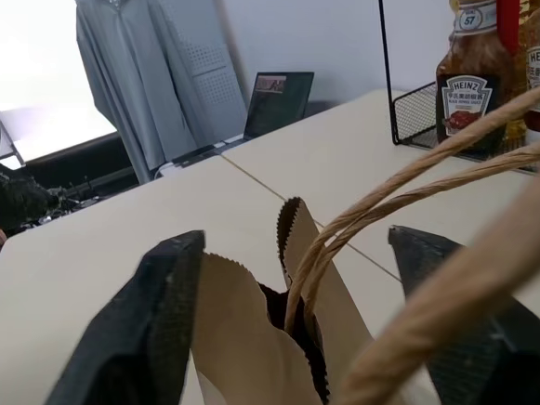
Which of the spot at (306, 92) or the spot at (113, 25) is the shorter distance from the camera? the spot at (306, 92)
The spot at (511, 24) — depth? 0.403 metres
what is distance of the spot at (194, 304) to the camera 0.086 metres
what depth is the spot at (397, 350) at 0.080 metres
What's the camera's distance to the spot at (501, 285)? 0.073 metres
